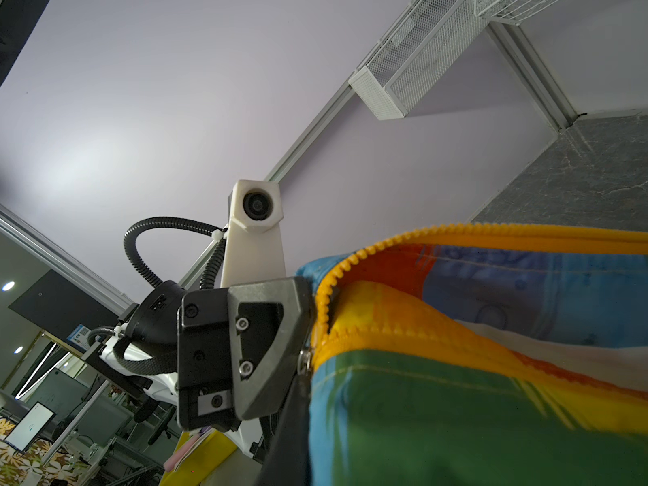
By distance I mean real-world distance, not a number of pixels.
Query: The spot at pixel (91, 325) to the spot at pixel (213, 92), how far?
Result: 69.2 centimeters.
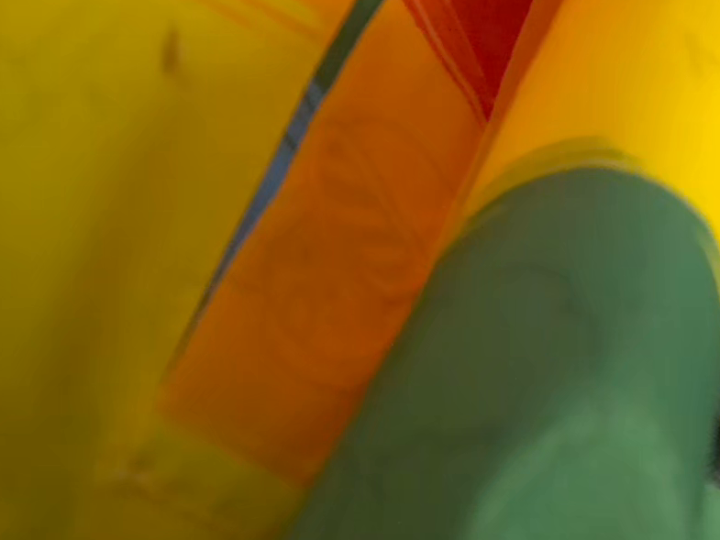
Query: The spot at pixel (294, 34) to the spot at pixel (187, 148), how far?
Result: 2.0 centimeters.
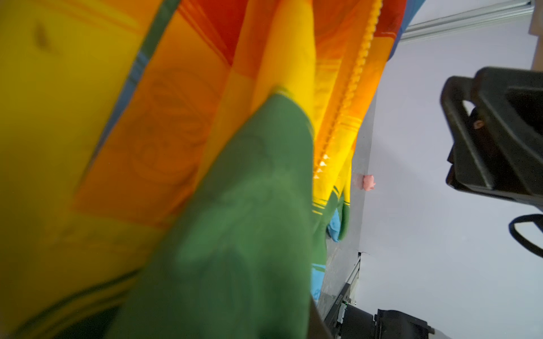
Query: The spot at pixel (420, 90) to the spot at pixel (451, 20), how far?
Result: 20.3 centimeters.
